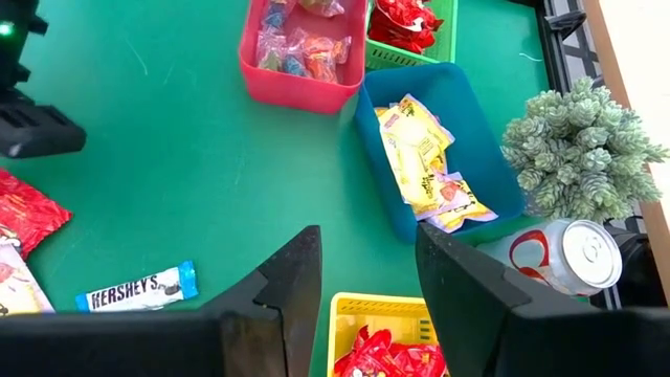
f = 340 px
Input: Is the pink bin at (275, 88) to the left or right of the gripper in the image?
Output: Left.
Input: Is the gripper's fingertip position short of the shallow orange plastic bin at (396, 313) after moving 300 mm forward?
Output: Nope.
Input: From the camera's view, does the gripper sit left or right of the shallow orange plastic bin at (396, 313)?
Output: Left.
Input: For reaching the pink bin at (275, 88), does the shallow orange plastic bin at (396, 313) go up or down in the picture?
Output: Up.
